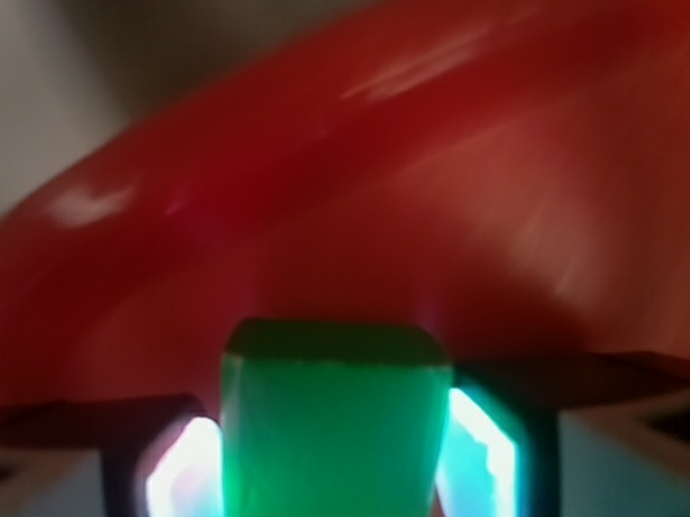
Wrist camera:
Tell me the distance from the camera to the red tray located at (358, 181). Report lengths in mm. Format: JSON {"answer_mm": 68}
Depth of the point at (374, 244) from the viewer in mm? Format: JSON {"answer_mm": 70}
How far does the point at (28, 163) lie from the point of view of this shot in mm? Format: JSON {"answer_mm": 65}
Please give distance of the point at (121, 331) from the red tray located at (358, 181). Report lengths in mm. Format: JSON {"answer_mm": 54}
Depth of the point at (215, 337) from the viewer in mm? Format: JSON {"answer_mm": 72}
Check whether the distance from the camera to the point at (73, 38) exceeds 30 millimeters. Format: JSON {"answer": true}
